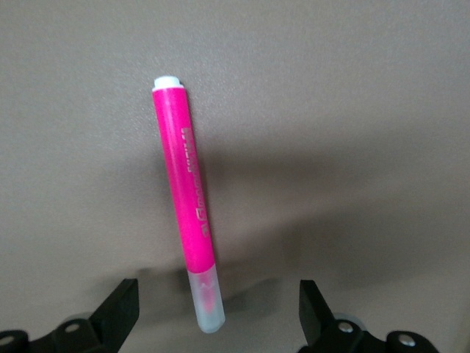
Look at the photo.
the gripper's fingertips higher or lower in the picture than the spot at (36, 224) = Lower
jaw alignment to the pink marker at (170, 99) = Left by 20 mm / up by 101 mm
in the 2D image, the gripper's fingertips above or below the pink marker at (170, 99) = Below
